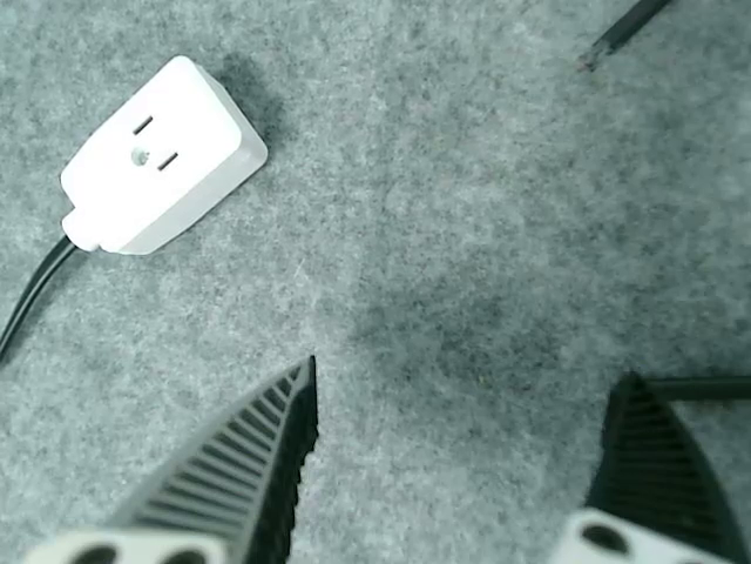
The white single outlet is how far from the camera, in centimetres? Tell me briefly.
Along the camera's viewing axis, the white single outlet is 10.9 cm out.
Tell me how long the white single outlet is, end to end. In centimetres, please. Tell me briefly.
The length of the white single outlet is about 4.8 cm.
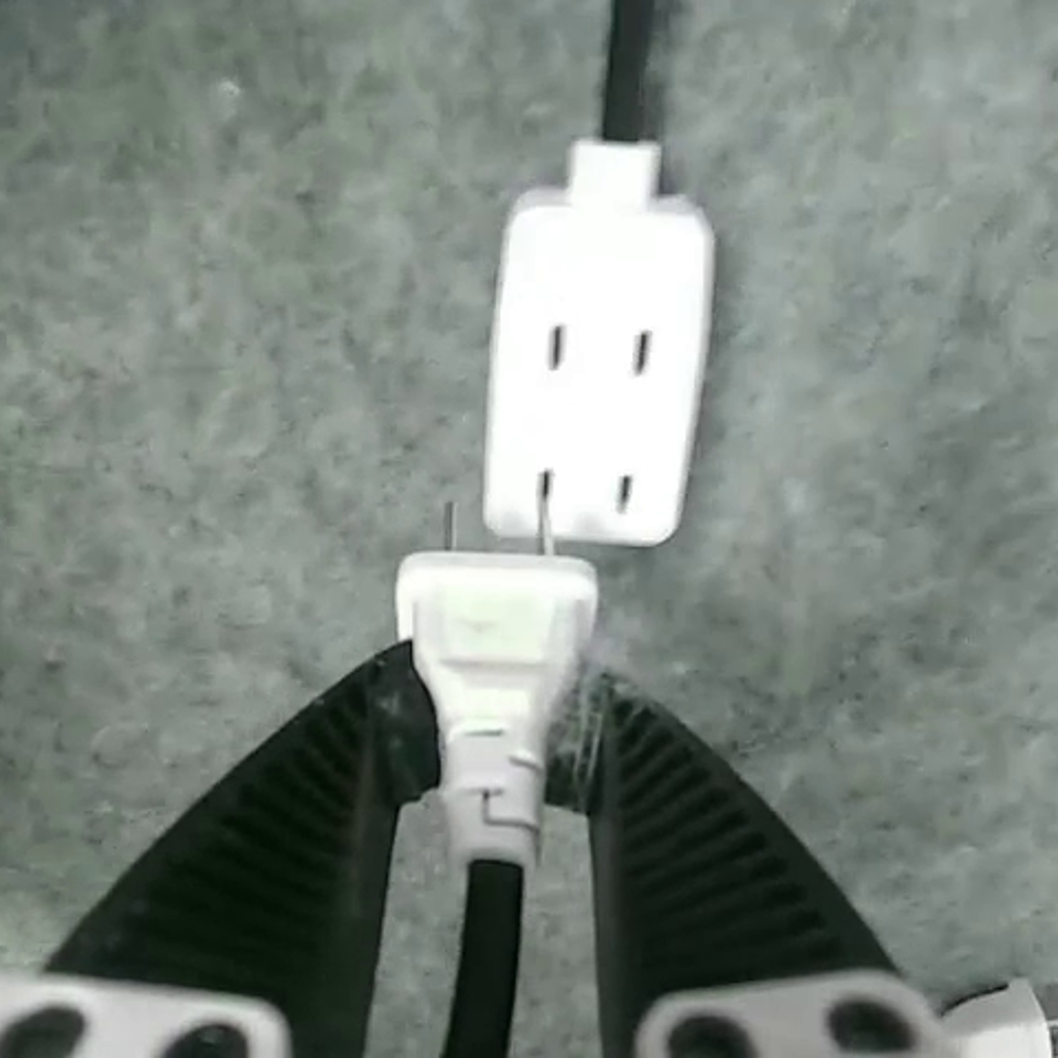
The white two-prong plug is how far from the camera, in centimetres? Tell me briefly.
Along the camera's viewing axis, the white two-prong plug is 12.3 cm out.
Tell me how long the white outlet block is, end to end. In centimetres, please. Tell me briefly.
The length of the white outlet block is about 6.2 cm.
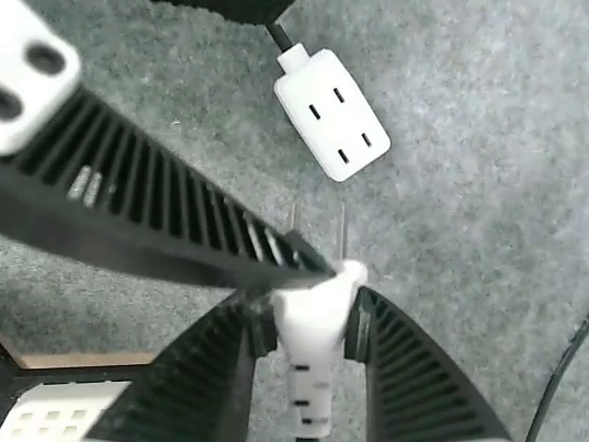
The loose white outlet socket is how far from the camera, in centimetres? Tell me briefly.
Along the camera's viewing axis, the loose white outlet socket is 21.7 cm out.
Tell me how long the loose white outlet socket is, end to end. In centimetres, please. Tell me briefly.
The length of the loose white outlet socket is about 6.1 cm.
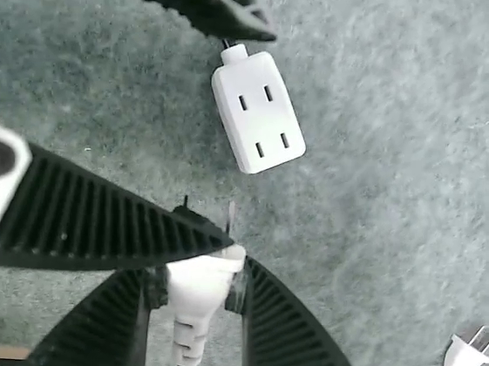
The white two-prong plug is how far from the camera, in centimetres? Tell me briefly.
Along the camera's viewing axis, the white two-prong plug is 12.2 cm out.
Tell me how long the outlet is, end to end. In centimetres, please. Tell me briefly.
The length of the outlet is about 6.1 cm.
